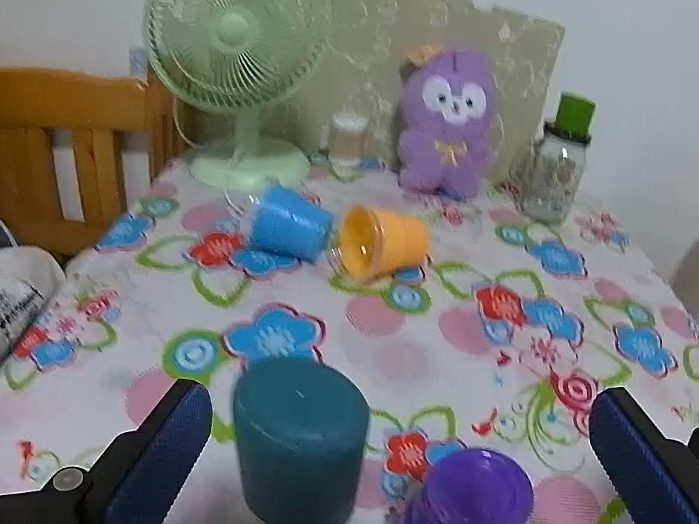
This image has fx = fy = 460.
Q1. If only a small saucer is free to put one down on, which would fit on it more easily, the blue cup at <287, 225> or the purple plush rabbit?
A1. The blue cup

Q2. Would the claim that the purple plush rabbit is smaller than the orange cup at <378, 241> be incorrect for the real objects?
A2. Yes

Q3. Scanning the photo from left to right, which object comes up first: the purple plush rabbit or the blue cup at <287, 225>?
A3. The blue cup

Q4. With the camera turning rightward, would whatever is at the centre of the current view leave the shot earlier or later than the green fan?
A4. Later

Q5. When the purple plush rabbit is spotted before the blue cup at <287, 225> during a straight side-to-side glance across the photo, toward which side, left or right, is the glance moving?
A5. Left

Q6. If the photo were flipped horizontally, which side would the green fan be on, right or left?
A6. Right

